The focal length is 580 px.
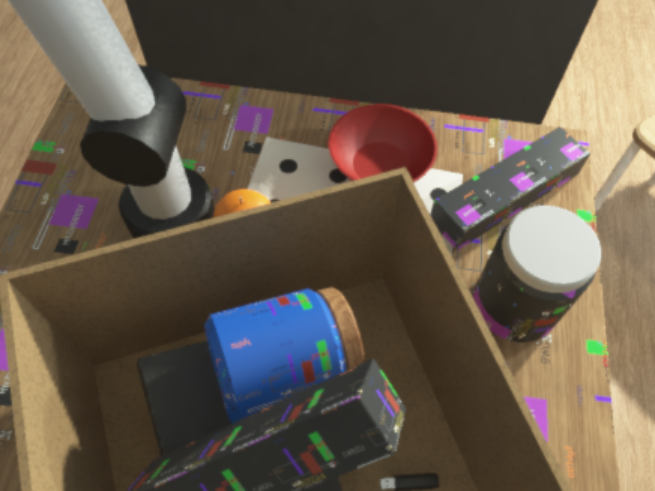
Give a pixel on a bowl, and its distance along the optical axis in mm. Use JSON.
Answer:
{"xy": [382, 141], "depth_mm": 694}

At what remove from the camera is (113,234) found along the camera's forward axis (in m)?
0.63

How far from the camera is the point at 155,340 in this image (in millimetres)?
546

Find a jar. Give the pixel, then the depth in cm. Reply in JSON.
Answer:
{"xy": [281, 347], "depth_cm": 38.9}

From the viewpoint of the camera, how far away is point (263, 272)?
511 millimetres

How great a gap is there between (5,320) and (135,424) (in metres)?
0.17

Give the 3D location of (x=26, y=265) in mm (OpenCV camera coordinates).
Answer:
(-303, 21, 609)

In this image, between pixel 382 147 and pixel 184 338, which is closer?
pixel 184 338

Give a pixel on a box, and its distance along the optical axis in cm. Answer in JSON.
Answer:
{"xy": [508, 186], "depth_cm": 62.0}

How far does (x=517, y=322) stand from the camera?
1.725 feet

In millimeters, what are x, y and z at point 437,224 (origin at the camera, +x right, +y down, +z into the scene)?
(120, -23, 628)

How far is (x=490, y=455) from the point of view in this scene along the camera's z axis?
17.06 inches

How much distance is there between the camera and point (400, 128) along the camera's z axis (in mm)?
687

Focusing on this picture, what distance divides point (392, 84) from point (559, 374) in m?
0.57

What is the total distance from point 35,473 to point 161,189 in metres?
0.28

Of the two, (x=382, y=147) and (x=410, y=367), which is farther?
(x=382, y=147)

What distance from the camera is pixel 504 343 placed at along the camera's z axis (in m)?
0.56

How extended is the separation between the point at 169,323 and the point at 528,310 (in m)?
0.32

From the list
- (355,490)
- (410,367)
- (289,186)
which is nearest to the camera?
(355,490)

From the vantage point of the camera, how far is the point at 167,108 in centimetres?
51.3
